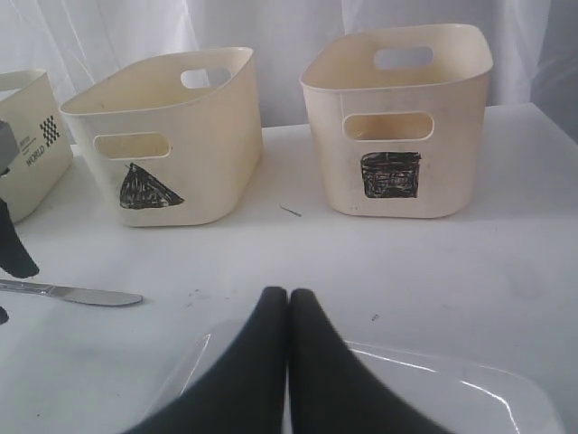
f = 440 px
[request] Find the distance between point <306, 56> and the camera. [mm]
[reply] 758 mm
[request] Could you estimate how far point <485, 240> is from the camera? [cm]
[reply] 45.2 cm
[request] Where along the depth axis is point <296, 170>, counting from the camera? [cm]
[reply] 65.2 cm
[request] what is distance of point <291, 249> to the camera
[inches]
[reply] 19.4 in
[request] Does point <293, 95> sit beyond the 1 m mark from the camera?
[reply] nope
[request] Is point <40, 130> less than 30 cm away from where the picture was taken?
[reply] nope
